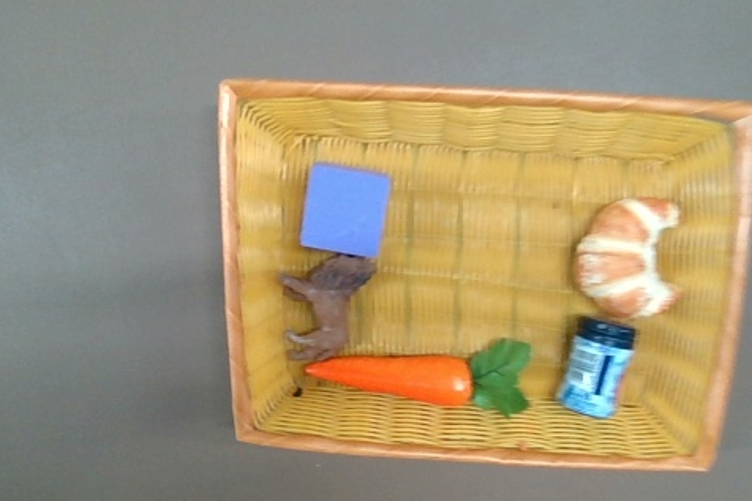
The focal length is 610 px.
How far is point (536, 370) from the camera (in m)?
0.544
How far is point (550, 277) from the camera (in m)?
0.525
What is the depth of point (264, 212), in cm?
49.5
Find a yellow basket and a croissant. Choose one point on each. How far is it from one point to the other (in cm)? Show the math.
Yellow basket: pixel (501, 173), depth ≈ 50.8 cm
Croissant: pixel (616, 258), depth ≈ 47.4 cm
Difference across the image ≈ 11.2 cm
Depth difference = 50.8 − 47.4 = 3.4 cm
Distance = √(difference across the image² + depth difference²) = √(11.2² + 3.4²) = 11.7 cm
